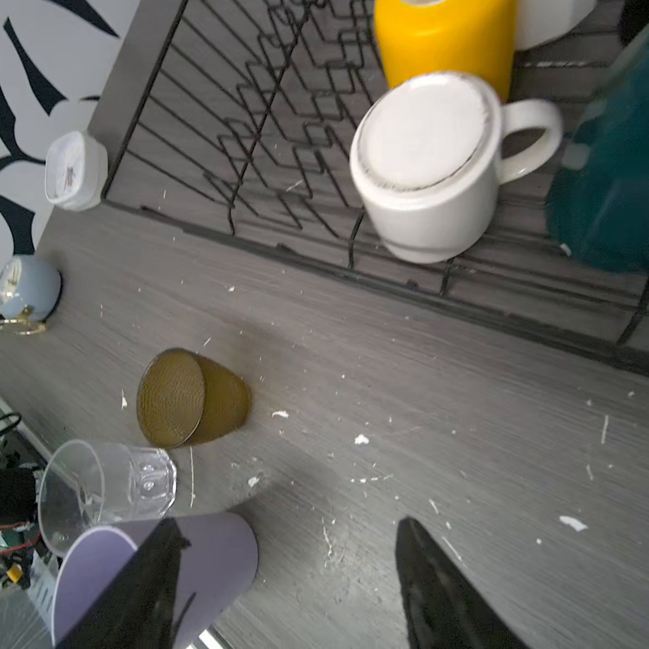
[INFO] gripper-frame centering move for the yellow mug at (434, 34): 83mm right, 133mm up
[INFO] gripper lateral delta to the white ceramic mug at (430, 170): 79mm right
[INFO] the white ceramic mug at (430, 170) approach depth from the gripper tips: 150mm
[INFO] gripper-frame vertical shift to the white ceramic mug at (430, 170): 71mm up
